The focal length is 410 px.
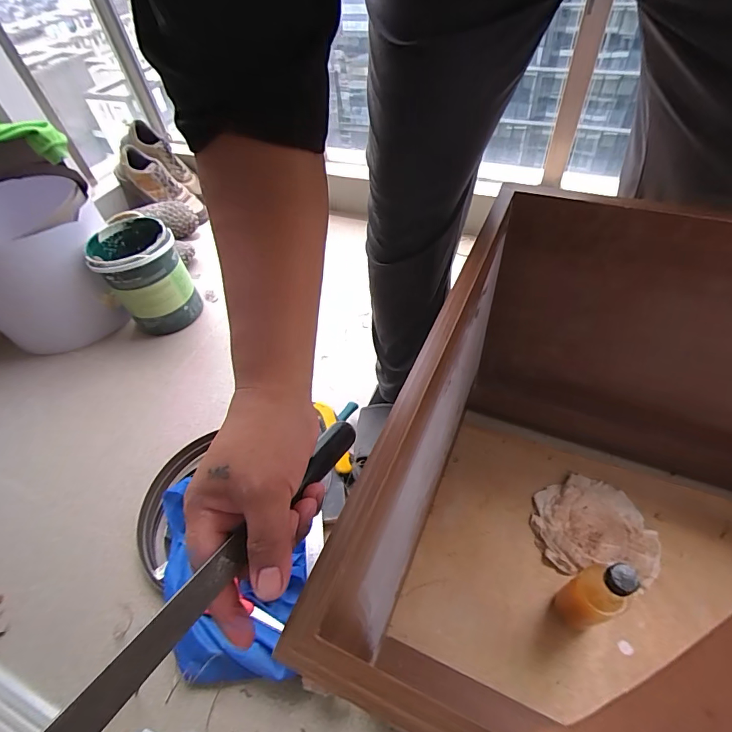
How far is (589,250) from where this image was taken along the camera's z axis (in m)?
0.53

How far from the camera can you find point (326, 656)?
0.23 m

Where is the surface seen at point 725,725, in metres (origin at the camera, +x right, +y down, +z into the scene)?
(0.117, 0.117, 0.130)

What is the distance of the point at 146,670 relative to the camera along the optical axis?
190mm

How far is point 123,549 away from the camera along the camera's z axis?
68.8 centimetres

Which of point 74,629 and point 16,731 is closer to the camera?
point 16,731

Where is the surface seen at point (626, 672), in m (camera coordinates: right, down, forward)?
(0.337, 0.397, 0.519)

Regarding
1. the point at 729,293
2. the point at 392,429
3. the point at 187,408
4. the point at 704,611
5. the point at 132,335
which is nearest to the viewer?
the point at 392,429

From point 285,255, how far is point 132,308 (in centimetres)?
78.3

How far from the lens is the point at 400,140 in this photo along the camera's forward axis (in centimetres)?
44.9

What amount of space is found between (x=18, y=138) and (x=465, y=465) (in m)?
1.12

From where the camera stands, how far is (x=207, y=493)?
9.61 inches

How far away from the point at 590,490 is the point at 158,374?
90.6 centimetres

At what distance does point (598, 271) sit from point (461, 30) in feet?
1.08

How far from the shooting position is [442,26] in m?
0.39

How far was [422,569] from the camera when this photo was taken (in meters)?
0.63

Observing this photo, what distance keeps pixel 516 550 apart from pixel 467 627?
13.6 centimetres

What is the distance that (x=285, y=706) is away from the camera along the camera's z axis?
54.6 cm

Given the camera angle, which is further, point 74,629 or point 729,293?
point 74,629

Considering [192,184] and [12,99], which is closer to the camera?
[12,99]

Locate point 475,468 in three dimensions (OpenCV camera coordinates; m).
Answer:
(0.196, 0.182, 0.722)

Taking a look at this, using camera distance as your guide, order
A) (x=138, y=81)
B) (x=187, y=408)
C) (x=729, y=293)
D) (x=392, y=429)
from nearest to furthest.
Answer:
(x=392, y=429) < (x=729, y=293) < (x=187, y=408) < (x=138, y=81)

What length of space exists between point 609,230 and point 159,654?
589 millimetres
